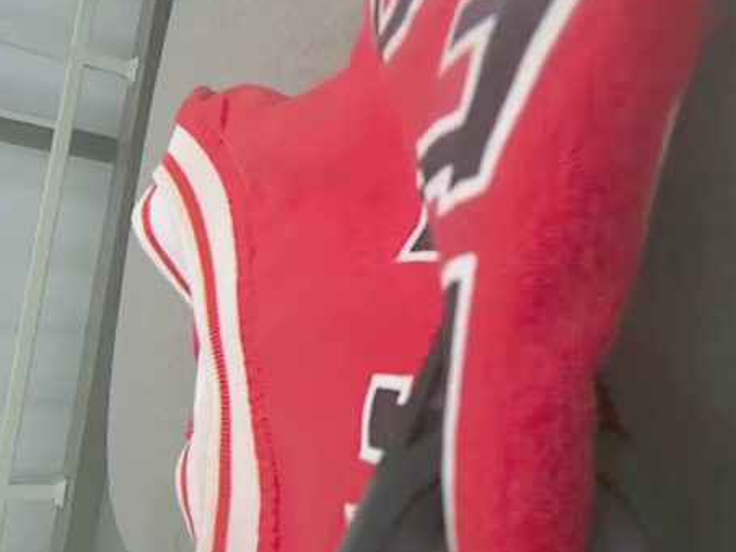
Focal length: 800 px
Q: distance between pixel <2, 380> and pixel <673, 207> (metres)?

1.70m

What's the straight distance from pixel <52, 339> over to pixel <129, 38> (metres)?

0.61m

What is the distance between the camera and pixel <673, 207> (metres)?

0.12m

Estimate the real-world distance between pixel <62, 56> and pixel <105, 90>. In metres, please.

0.10m

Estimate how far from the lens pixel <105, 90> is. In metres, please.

1.65m

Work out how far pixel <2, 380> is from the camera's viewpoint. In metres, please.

1.65m

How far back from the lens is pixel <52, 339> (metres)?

1.67m

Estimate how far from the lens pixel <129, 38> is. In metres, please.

1.66m

